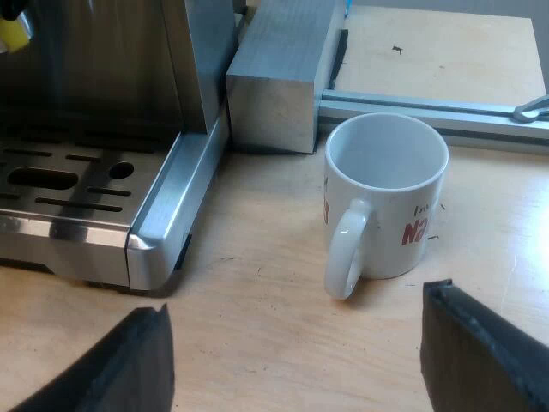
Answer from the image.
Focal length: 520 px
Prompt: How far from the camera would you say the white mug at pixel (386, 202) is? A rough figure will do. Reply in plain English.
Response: Seen from the camera, the white mug at pixel (386, 202) lies at a depth of 333 millimeters.

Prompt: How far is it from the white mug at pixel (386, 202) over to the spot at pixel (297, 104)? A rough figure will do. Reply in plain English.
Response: Going straight from the white mug at pixel (386, 202) to the spot at pixel (297, 104) covers 159 millimeters.

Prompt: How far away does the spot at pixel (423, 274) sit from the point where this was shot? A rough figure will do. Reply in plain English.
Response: The spot at pixel (423, 274) sits 398 millimeters from the camera.

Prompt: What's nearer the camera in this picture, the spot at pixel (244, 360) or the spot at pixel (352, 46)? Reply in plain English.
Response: Of the spot at pixel (244, 360) and the spot at pixel (352, 46), the one in front from the camera's view is the spot at pixel (244, 360).

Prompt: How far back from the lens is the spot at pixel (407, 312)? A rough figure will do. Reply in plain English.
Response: The spot at pixel (407, 312) has a depth from the camera of 376 millimeters.

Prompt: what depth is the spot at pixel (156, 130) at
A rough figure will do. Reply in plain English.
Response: Relative to the camera, the spot at pixel (156, 130) sits at a depth of 435 millimeters.

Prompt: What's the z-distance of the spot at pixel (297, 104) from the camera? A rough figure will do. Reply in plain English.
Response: The picture puts the spot at pixel (297, 104) at a depth of 454 millimeters.

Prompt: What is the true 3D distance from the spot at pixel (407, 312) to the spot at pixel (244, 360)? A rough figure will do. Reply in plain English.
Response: The spot at pixel (244, 360) lies at a distance from the spot at pixel (407, 312) of about 121 millimeters.

